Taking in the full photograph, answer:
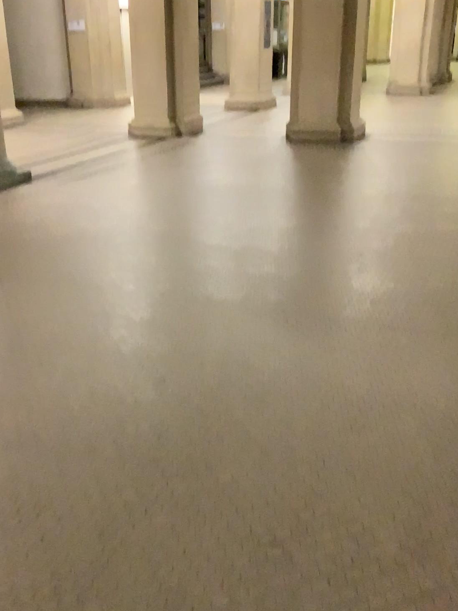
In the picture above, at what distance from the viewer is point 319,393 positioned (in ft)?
9.68

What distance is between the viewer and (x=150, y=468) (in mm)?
2417

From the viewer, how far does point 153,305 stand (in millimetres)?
4010

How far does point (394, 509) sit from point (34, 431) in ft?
4.67

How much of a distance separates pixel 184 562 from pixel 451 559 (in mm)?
796

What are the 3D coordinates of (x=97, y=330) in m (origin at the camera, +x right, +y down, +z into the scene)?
(-0.73, 0.14, 3.65)

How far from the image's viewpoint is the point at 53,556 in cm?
199

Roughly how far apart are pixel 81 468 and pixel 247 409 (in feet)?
2.50

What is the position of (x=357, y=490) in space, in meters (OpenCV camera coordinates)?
(0.44, 0.64, 2.30)

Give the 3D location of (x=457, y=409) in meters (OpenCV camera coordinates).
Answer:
(0.96, 0.44, 2.82)

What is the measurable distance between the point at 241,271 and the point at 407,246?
1.35m

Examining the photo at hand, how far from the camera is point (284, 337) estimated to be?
356 centimetres

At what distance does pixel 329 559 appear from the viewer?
6.52ft

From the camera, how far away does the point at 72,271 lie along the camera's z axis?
4626 millimetres

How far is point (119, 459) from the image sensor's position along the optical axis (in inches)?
97.4

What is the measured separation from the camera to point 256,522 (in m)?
2.15

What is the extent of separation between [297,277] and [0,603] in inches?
120

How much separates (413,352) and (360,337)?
303 mm
